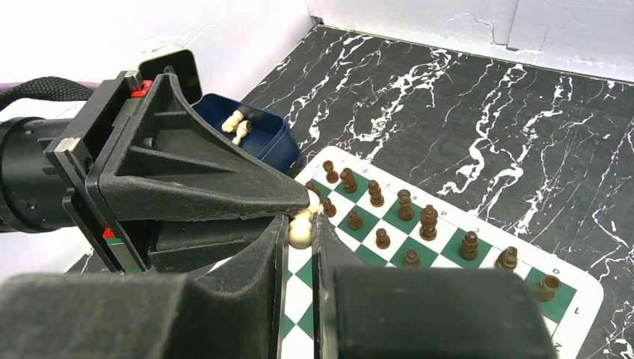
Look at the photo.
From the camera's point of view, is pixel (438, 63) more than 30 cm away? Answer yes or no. yes
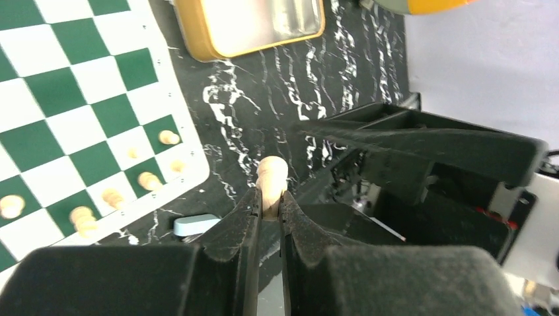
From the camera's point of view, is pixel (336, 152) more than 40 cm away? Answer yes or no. yes
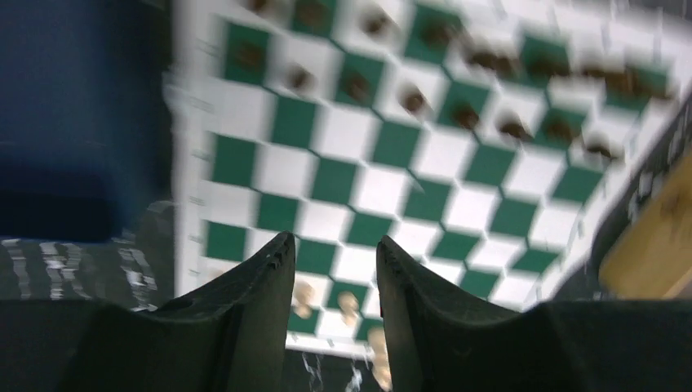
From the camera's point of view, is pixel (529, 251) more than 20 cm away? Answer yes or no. yes
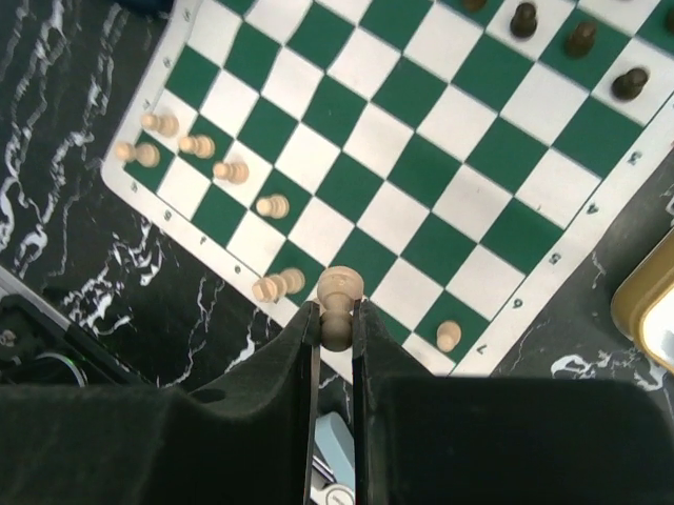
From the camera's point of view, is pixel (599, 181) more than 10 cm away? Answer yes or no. yes
